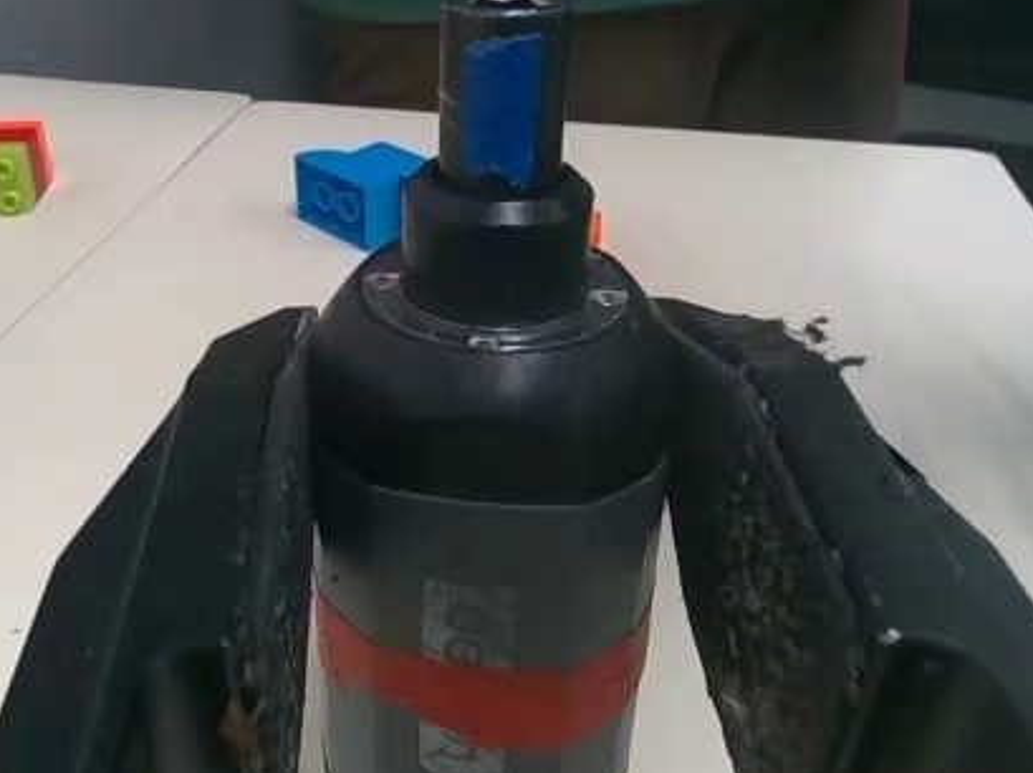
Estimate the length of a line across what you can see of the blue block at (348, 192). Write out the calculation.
Actual size ≈ 4.0 cm
Edge pixels: (333, 236), (365, 147)
Apparent size = √((365 − 333)² + (236 − 147)²) = 95 px
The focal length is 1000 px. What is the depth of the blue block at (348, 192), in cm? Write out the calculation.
Distance = focal length × actual size / apparent size = 1000 × 4.0 / 95 = 42.1 cm
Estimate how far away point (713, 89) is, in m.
0.659
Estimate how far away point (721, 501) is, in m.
0.077
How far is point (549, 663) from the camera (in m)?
0.087
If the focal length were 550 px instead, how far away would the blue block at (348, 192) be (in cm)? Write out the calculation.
Distance = focal length × actual size / apparent size = 550 × 4.0 / 95 = 23.2 cm
